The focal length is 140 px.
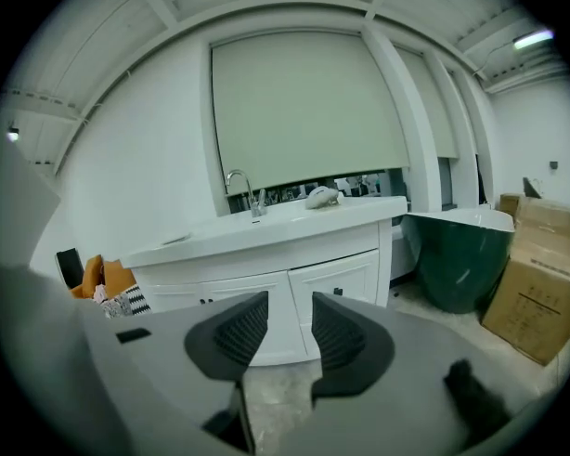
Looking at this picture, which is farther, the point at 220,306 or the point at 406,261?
the point at 406,261

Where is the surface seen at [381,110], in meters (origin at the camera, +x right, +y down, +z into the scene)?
(0.829, -1.021, 0.839)

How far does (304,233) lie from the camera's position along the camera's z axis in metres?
0.34

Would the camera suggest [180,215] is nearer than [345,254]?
No

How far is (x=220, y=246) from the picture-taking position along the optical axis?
34.6 centimetres

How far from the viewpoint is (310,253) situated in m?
0.39

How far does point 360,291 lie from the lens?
420mm

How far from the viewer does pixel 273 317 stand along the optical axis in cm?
43.9

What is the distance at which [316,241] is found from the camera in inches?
15.00

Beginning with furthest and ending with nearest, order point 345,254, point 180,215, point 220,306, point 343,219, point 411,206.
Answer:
point 411,206, point 180,215, point 345,254, point 343,219, point 220,306

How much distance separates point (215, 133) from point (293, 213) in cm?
92.3

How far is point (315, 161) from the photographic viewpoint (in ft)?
3.15

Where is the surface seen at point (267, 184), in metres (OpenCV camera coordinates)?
(-0.128, -0.322, 1.002)

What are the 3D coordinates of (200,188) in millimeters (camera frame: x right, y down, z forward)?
(-542, -251, 798)

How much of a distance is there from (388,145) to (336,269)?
1.21 metres

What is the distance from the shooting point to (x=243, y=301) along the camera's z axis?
0.10 m

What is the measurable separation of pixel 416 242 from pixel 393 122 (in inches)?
42.11

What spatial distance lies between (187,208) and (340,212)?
93.6cm

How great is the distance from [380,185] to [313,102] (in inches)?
46.98

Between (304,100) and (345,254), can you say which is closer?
(345,254)

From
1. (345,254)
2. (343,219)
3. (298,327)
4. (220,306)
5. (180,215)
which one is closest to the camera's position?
(220,306)

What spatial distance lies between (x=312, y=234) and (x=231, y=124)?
108.9 centimetres

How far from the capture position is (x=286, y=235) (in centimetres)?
34.0
